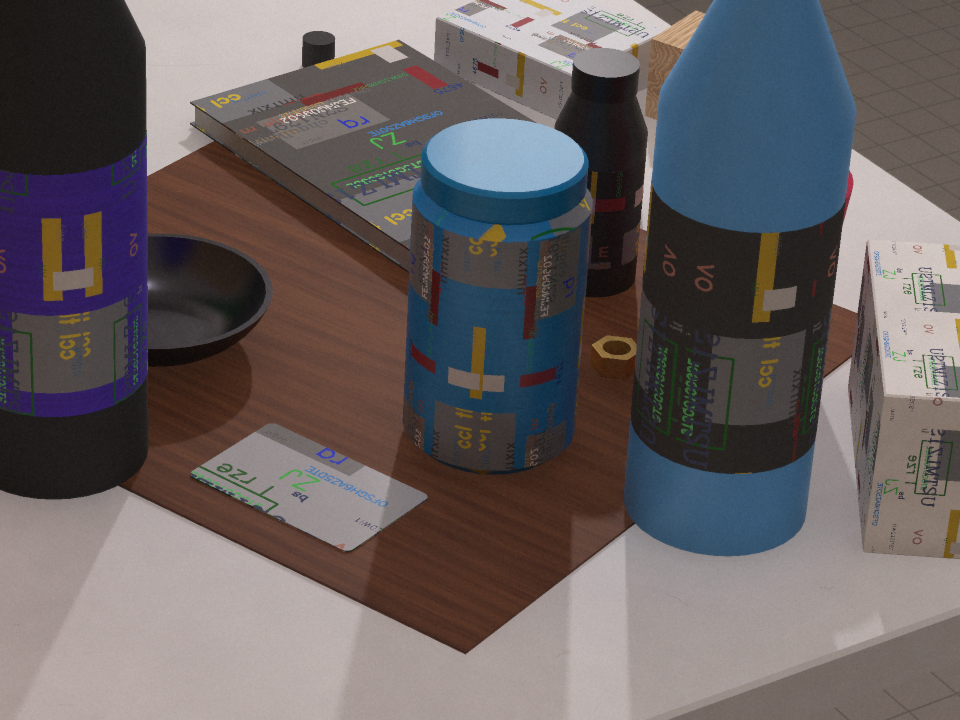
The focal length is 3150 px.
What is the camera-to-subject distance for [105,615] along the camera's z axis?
48.21 inches

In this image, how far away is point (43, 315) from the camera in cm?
124.3

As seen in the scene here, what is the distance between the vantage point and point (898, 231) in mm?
1522

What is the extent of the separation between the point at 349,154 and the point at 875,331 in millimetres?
338

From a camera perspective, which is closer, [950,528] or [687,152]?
[687,152]

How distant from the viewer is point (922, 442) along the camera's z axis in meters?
1.257

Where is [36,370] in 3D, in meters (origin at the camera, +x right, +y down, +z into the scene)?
(-0.177, 0.004, 1.256)

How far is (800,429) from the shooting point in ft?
4.133

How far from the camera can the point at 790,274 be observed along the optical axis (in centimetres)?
121.2

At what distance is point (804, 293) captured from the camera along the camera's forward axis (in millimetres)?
1221

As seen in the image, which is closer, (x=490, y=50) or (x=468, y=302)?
(x=468, y=302)

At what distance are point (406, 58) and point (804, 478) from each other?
43.4 cm

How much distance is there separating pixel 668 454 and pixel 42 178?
27.1cm

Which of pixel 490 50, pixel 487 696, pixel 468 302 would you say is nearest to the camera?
pixel 487 696

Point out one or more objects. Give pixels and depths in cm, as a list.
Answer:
- cap (317, 48): 163.0 cm
- jar (496, 295): 126.8 cm

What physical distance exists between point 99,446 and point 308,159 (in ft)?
0.936

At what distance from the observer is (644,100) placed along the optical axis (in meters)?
1.628

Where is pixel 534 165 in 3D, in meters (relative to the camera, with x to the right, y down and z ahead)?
(0.022, -0.078, 1.269)
